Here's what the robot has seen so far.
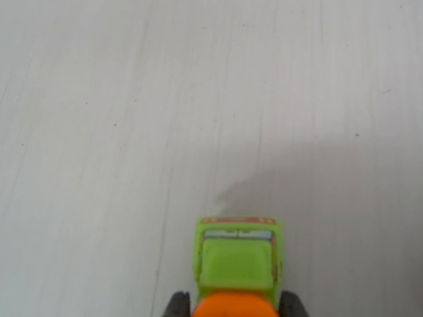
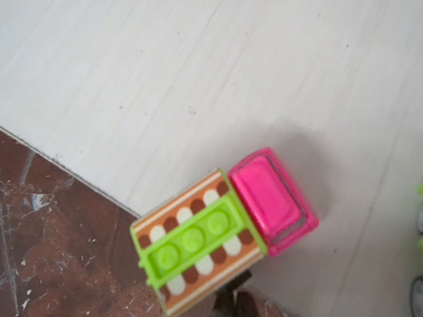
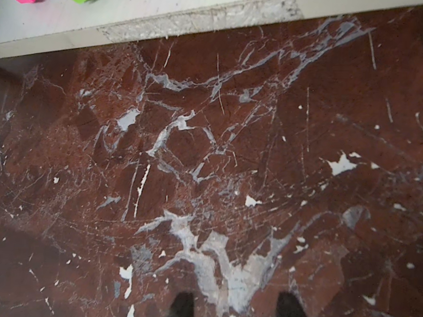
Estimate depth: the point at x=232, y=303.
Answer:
The point at x=232, y=303 sits about 167 mm away.
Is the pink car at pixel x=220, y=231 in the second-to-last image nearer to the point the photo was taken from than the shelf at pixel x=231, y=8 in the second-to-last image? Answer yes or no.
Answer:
yes
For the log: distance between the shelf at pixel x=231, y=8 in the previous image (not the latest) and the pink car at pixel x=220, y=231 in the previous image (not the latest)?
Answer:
Estimated: 98 mm.
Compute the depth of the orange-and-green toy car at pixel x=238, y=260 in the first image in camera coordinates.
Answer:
Depth: 89 mm.
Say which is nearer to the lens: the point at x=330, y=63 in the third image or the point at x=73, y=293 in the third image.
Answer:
The point at x=330, y=63 in the third image is closer.
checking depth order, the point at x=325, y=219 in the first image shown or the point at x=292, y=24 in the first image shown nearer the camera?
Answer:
The point at x=325, y=219 in the first image shown.
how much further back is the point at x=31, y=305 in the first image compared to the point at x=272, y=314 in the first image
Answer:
The point at x=31, y=305 in the first image sits 50 mm further back.
